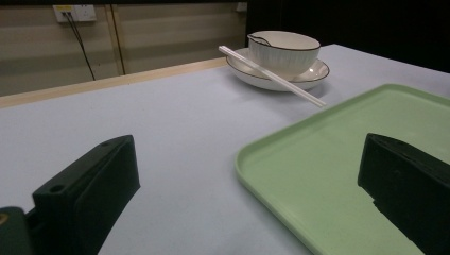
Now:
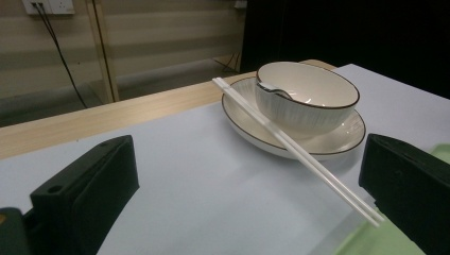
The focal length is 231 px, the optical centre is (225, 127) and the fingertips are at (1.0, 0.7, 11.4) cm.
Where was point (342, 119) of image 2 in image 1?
[308, 60]
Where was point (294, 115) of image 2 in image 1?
[274, 57]
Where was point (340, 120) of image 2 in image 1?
[306, 61]
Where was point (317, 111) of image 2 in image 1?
[289, 52]
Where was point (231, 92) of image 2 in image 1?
[232, 53]
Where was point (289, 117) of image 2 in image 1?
[271, 59]
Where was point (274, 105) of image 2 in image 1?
[261, 53]
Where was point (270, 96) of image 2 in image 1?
[258, 46]
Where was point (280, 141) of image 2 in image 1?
[266, 75]
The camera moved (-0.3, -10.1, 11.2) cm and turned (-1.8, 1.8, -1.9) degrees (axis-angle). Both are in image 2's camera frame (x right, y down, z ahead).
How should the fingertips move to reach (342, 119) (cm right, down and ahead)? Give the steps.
Match in image 1: (308, 60)
Lens distortion: small
Without the rotation = (308, 60) rotated by (1.8, -1.8, 1.9) degrees = (303, 56)
Parallax in y = 56 - 119 = -63 px
Pixels from centre = 56 - 127 = -71 px
Depth = (focal length · move down - pixels from centre · move ahead) / parallax = (231 · (-10.1) - (-71) · 11.2) / (-63) = (-2333.1 - (-795.2)) / (-63) = -1537.9 / (-63) = 24.4 cm
Right of the camera = (x - centre x) · depth / focal length = (342 - 225) · 24.4 / 231 = 12.4 cm
Down from the camera = (y - centre y) · depth / focal length = (119 - 127) · 24.4 / 231 = -0.8 cm
From the fingertips = (right, down, depth) - fingertips = (12.4, -0.8, 24.4) - (1.0, 0.7, 11.4) = (11.4, -1.5, 13.0) cm
Is that point where the fingertips would close? no
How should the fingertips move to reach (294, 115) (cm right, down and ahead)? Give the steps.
Match in image 1: (274, 57)
Lens distortion: small
Without the rotation = (274, 57) rotated by (1.8, -1.8, 1.9) degrees = (269, 51)
Parallax in y = 51 - 115 = -64 px
Pixels from centre = 51 - 127 = -76 px
Depth = (focal length · move down - pixels from centre · move ahead) / parallax = (231 · (-10.1) - (-76) · 11.2) / (-64) = (-2333.1 - (-851.2)) / (-64) = -1481.9 / (-64) = 23.2 cm
Right of the camera = (x - centre x) · depth / focal length = (294 - 225) · 23.2 / 231 = 6.9 cm
Down from the camera = (y - centre y) · depth / focal length = (115 - 127) · 23.2 / 231 = -1.2 cm
From the fingertips = (right, down, depth) - fingertips = (6.9, -1.2, 23.2) - (1.0, 0.7, 11.4) = (5.9, -1.9, 11.8) cm
Is that point where the fingertips would close? no
